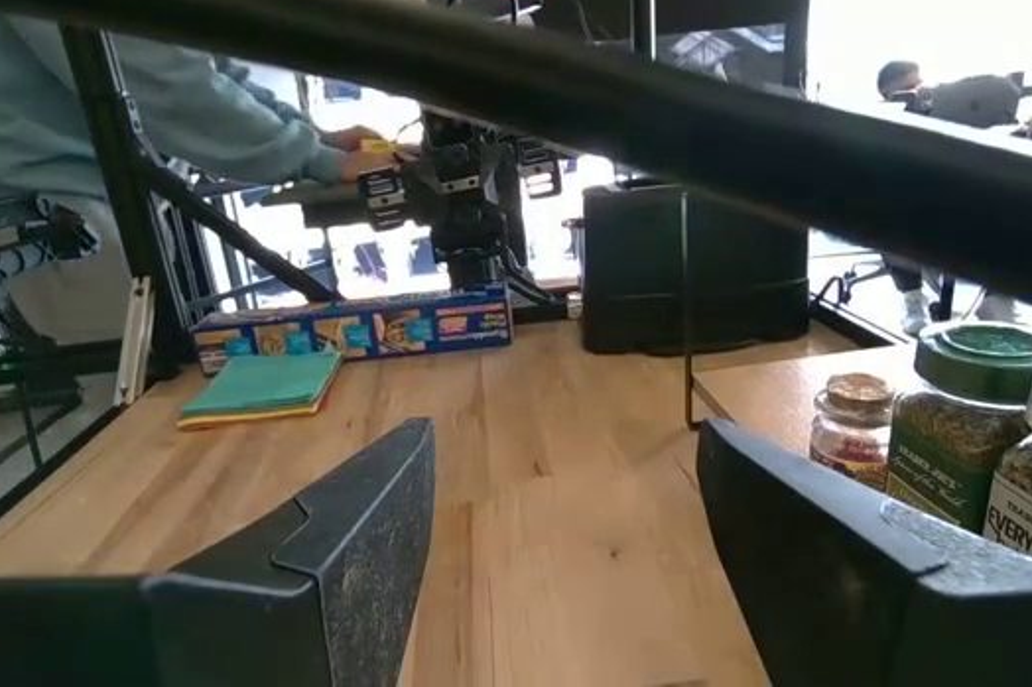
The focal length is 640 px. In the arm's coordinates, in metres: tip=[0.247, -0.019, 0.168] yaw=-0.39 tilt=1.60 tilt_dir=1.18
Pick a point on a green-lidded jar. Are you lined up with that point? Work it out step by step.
Green-lidded jar: pixel (960, 422)
Where the gripper would land if it went straight down: below the image
Offset right in the image ≈ 0.138 m
Offset up in the image ≈ 0.098 m
Image right, in the arm's axes = (cos(yaw), sin(yaw)) = (cos(-0.39), sin(-0.39)) = (0.925, -0.380)
Image up, in the arm's axes = (-sin(yaw), cos(yaw)) = (0.380, 0.925)
Move = offset right * image right + offset up * image up = 0.138 * (0.925, -0.380) + 0.098 * (0.380, 0.925) = (0.165, 0.038) m
Target = tip + move = (0.247, -0.019) + (0.165, 0.038) = (0.412, 0.019) m
Distance to move = sqrt(0.165^2 + 0.038^2) = 0.169 m
Lined up (within 0.02 m)? 0.169 >= 0.02, so no
